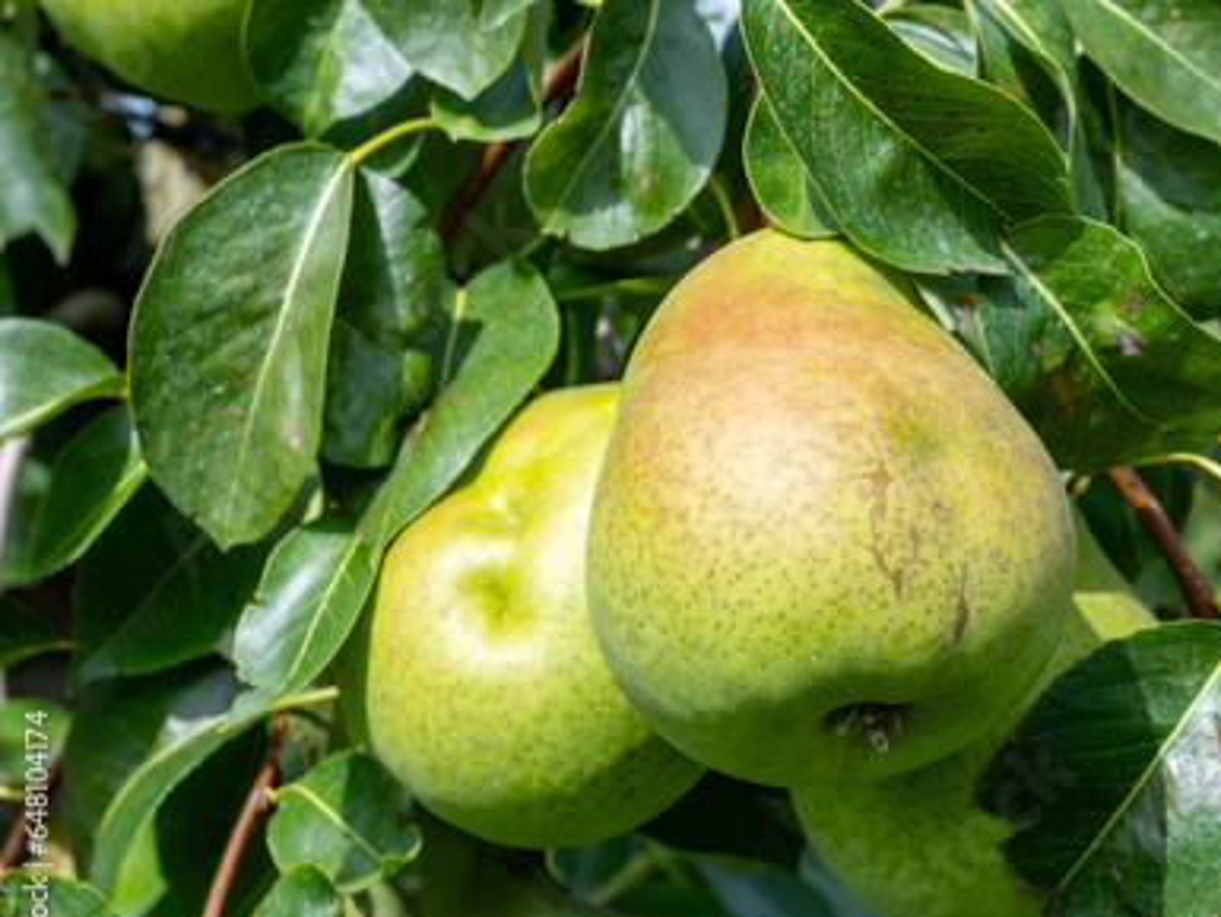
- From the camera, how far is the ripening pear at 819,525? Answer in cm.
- 32.6 centimetres.
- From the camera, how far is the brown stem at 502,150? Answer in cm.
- 41.9 centimetres.
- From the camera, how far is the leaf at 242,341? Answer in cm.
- 38.6 centimetres.
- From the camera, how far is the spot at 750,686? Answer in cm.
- 32.9 centimetres.
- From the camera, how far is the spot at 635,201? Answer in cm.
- 38.8 centimetres.
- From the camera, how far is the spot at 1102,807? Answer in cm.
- 36.9 centimetres.
